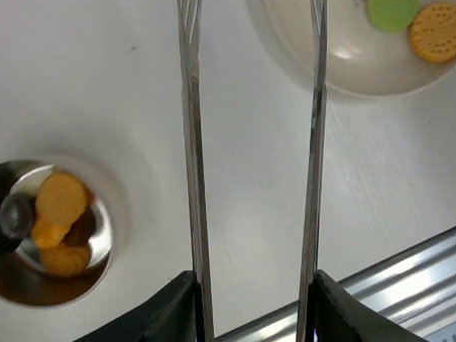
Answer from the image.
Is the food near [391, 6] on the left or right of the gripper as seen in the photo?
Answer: Going by the photo, right.
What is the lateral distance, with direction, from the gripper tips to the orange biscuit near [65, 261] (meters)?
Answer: From here, 0.161 meters left.
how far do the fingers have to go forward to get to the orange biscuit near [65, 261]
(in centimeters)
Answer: 11.2 centimeters ahead.
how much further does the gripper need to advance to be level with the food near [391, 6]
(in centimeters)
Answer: Estimated 26.9 centimeters.
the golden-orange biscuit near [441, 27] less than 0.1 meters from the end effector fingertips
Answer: no
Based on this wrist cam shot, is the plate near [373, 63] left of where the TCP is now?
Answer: no
